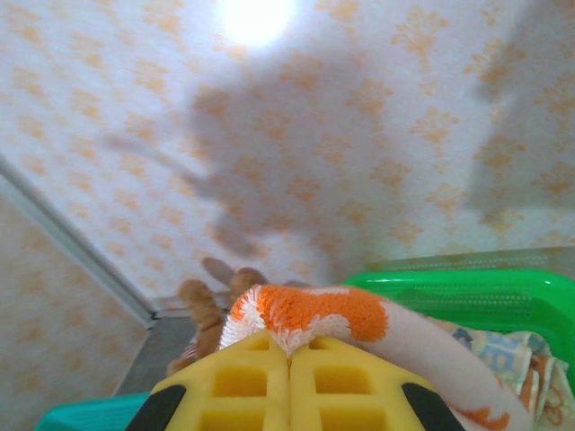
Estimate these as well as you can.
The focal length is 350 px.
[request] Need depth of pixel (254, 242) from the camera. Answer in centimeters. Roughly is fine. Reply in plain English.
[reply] Pixel (254, 242) sits about 70 cm away.
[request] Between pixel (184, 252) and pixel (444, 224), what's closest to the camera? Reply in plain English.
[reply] Pixel (444, 224), it seems.
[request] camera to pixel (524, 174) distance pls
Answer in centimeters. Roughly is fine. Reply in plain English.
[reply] 48 cm.
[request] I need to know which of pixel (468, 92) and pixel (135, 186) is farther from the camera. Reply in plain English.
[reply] Looks like pixel (135, 186).
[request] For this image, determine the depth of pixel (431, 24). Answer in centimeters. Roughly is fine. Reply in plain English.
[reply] That's 39 cm.
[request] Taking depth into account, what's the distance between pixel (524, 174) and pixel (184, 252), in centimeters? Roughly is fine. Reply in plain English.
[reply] About 64 cm, straight-line.
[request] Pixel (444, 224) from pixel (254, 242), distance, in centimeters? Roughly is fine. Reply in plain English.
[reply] Close to 35 cm.
